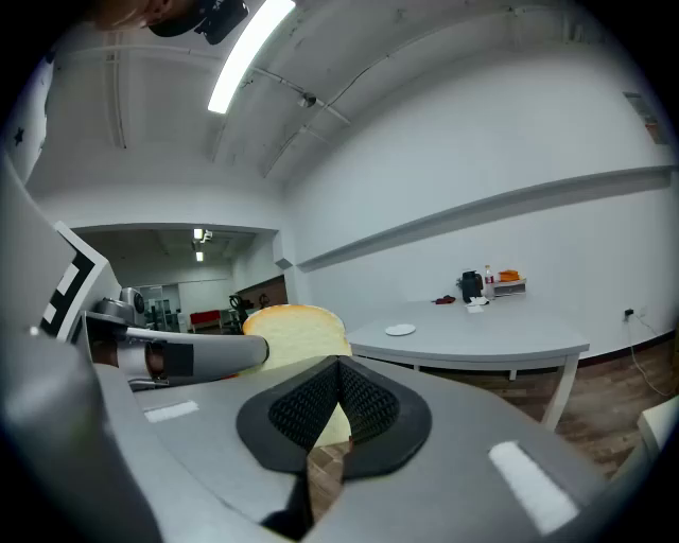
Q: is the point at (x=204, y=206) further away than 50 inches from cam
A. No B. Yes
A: B
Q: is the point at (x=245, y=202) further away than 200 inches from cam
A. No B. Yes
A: A
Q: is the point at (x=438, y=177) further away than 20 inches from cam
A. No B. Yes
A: B
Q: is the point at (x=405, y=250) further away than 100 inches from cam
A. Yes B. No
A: B
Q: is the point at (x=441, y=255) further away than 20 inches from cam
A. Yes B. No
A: A
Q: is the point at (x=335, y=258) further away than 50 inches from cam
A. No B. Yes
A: B
